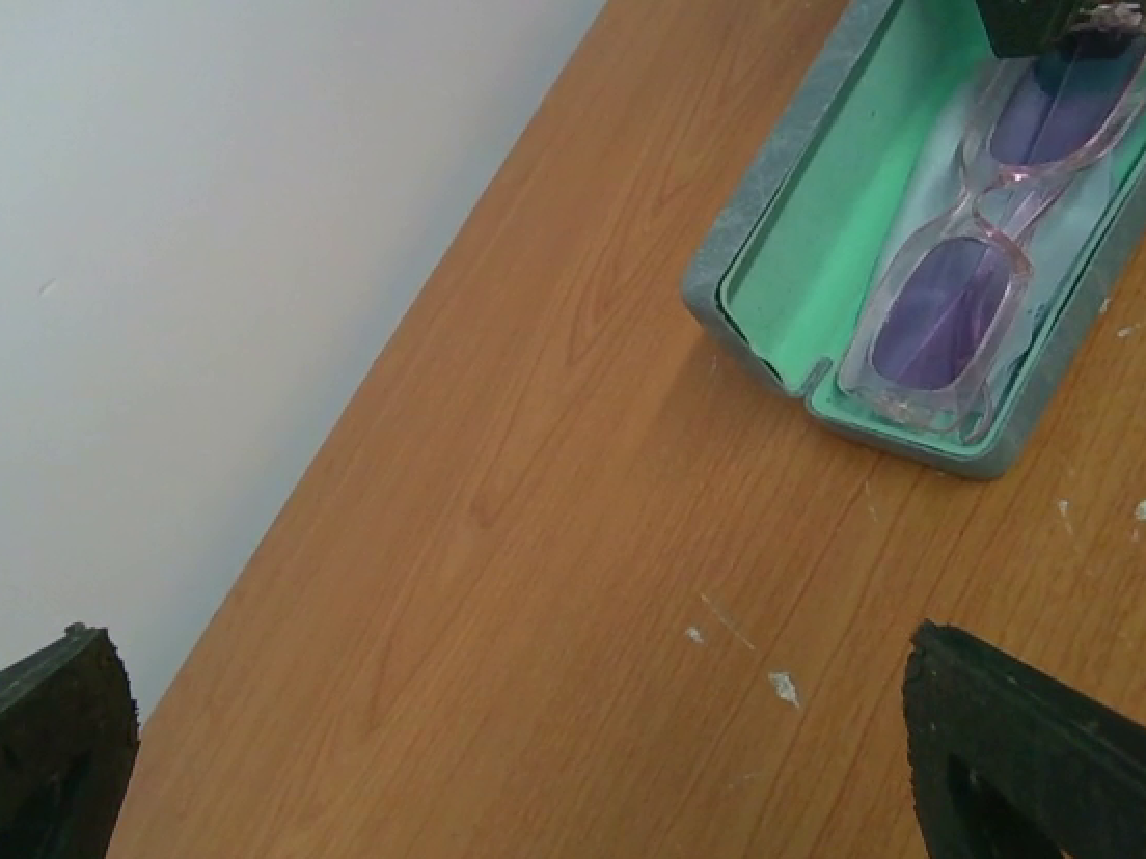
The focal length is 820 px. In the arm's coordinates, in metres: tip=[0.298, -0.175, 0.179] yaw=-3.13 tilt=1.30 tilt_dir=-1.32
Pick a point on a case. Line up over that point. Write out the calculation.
Case: at (779, 276)
Where the gripper would land: below the image
Error right in the image ≈ 0.019 m
Error up in the image ≈ 0.166 m
Image right, in the arm's axes = (cos(yaw), sin(yaw)) = (cos(-3.13), sin(-3.13)) = (-1.000, -0.012)
Image up, in the arm's axes = (-sin(yaw), cos(yaw)) = (0.012, -1.000)
Move = error right × image right + error up × image up = 0.019 × (-1.000, -0.012) + 0.166 × (0.012, -1.000) = (-0.017, -0.166) m
Goal = tip + move = (0.298, -0.175) + (-0.017, -0.166) = (0.281, -0.341) m
Distance to move = √((-0.017)² + (-0.166)²) = 0.167 m
Lined up to begin with (within 0.02 m)? 0.167 ≥ 0.02, so no
